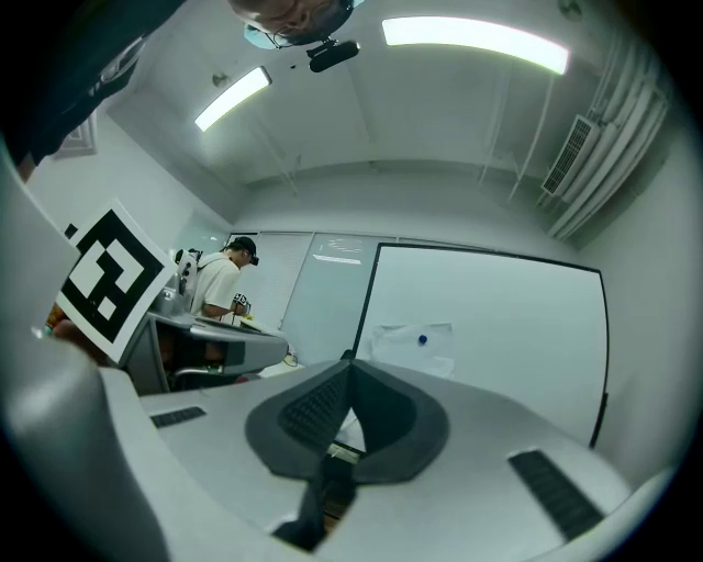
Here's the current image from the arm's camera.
(1) What's the distance between the point at (274, 163) and the point at (268, 209), in m? Digits only.
Solution: 0.80
(2) Between the point at (268, 209) and the point at (281, 138), which is further from where the shot was taken?
Solution: point at (268, 209)
(3) quick q: the point at (313, 359) farther from cam than the point at (364, 194)?
Solution: No.
(4) Find out if the point at (274, 163) is farther than 4 m from the camera
Solution: No.
(5) Find the real distance, not the image one, between the point at (319, 193) and the point at (281, 138). Give it in m. Digits only.
Solution: 0.98
(6) The point at (319, 193) closer than 5.1 m to the lens?
Solution: Yes.
(7) From the viewpoint of this shot, is the point at (391, 179) under 0.9 m away?
Solution: No.
(8) Q: distance between the point at (391, 179) and the point at (364, 194), in m? Digits only.
Solution: 0.47
